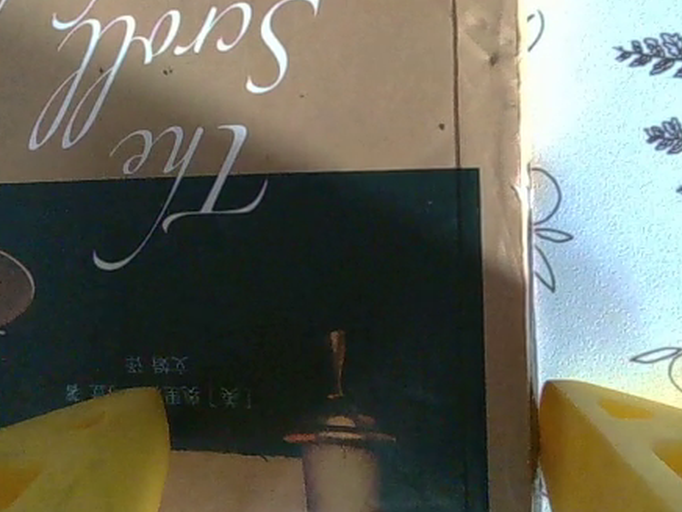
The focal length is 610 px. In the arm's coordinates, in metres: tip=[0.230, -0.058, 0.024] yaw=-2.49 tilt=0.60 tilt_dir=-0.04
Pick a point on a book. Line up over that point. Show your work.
Book: pixel (177, 64)
Where the gripper would land: (351, 415)
Offset right in the image: about -0.022 m
Offset up in the image: about 0.053 m
Image right, in the arm's axes = (cos(yaw), sin(yaw)) = (cos(-2.49), sin(-2.49)) = (-0.795, -0.606)
Image up, in the arm's axes = (-sin(yaw), cos(yaw)) = (0.606, -0.795)
Move = offset right * image right + offset up * image up = -0.022 * (-0.795, -0.606) + 0.053 * (0.606, -0.795) = (0.050, -0.029) m
New position = tip + move = (0.230, -0.058) + (0.050, -0.029) = (0.280, -0.087) m
Distance to move = sqrt(0.050^2 + (-0.029)^2) = 0.058 m
Lined up before moving (within 0.02 m)? 0.058 >= 0.02, so no
